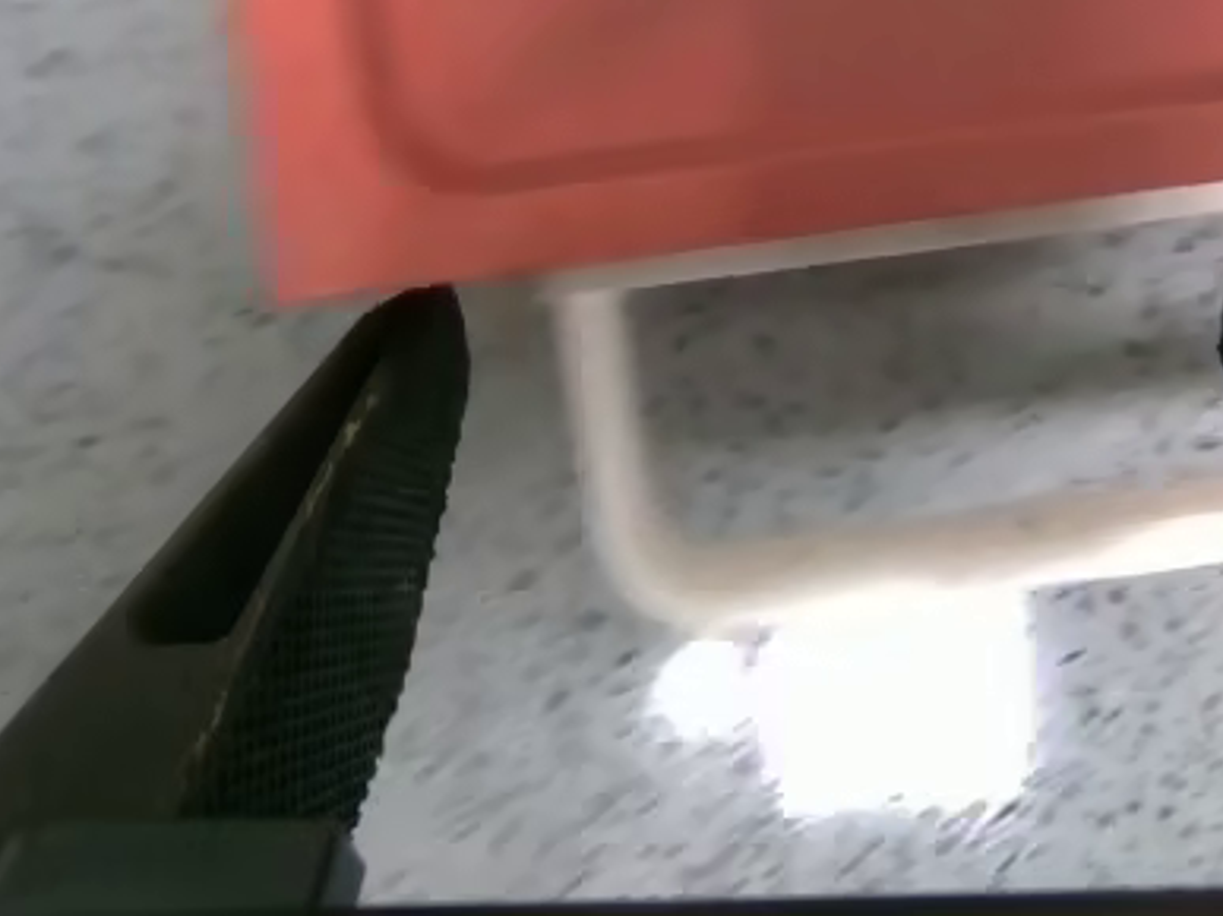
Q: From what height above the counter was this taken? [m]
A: 0.182
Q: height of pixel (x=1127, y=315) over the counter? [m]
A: 0.000
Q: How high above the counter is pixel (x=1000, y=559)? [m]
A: 0.043
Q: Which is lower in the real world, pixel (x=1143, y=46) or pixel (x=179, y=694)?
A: pixel (x=1143, y=46)
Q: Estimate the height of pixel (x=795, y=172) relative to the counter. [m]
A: 0.076
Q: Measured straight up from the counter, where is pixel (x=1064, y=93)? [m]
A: 0.074
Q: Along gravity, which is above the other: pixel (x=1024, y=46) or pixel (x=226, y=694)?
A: pixel (x=226, y=694)
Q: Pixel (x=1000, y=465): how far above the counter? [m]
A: 0.000
